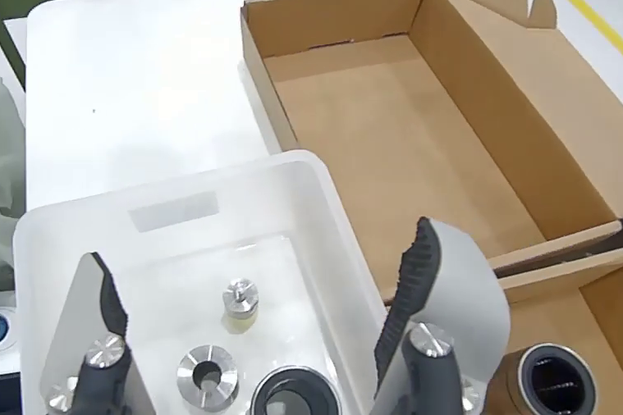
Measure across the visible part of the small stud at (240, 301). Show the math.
True span ~ 2.8 cm
Edges: (238, 279), (243, 319)
Span in the image = sqrt((243 - 238)**2 + (319 - 279)**2) = 40 px
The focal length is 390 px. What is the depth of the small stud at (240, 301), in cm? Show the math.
Depth = focal length * true span / span in the image = 390 * 2.8 / 40 = 27.3 cm
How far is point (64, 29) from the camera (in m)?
0.452
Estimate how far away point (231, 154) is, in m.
0.385
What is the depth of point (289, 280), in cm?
32.9
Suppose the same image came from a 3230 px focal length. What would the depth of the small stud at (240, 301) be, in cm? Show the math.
Depth = focal length * true span / span in the image = 3230 * 2.8 / 40 = 226.1 cm
